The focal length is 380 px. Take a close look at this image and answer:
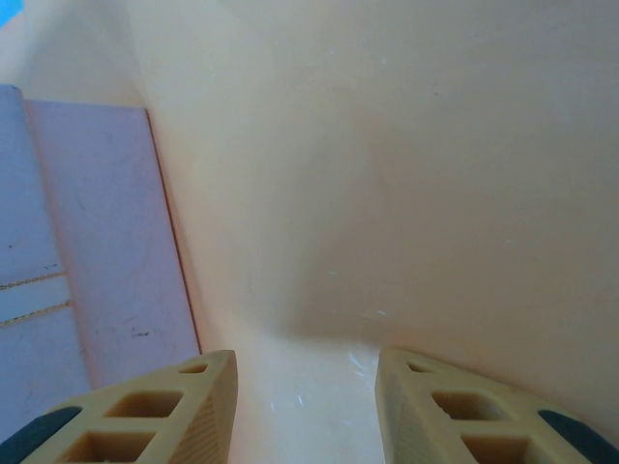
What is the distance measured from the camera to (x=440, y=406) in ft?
0.232

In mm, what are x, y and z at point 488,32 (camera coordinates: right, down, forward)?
(32, -35, 67)

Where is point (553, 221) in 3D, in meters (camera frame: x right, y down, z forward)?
(0.043, -0.001, 0.066)

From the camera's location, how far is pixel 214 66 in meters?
0.111

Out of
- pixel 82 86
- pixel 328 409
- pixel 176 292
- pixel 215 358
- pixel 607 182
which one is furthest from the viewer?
pixel 82 86

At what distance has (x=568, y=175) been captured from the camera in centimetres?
6.3

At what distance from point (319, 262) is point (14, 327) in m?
0.077

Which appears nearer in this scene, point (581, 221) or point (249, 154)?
point (581, 221)

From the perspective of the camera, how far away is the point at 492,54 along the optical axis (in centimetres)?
6.7

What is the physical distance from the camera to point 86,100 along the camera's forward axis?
6.42 inches

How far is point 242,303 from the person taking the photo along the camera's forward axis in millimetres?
122

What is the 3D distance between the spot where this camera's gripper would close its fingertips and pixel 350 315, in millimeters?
16

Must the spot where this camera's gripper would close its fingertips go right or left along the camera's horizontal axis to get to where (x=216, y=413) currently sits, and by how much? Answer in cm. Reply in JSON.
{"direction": "left", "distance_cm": 1.9}

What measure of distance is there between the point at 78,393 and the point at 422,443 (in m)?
0.091

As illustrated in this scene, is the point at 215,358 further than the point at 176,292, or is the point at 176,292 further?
the point at 176,292

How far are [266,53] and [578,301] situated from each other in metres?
0.088

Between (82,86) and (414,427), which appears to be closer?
(414,427)

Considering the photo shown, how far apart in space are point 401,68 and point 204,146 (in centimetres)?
6.7

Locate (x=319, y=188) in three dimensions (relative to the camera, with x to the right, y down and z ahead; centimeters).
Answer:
(0.3, -1.0, 9.5)

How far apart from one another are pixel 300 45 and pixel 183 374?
7.9 cm

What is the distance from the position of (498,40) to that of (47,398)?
0.423ft

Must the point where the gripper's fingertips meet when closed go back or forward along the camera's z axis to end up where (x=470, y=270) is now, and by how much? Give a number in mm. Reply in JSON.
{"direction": "back", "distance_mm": 18}

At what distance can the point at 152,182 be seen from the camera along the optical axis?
13.2 centimetres

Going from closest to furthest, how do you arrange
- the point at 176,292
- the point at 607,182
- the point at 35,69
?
the point at 607,182 < the point at 176,292 < the point at 35,69

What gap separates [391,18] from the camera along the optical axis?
0.077 m

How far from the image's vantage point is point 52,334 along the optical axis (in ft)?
0.328

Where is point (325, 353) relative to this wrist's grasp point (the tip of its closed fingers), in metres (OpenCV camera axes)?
(0.004, 0.000, 0.010)
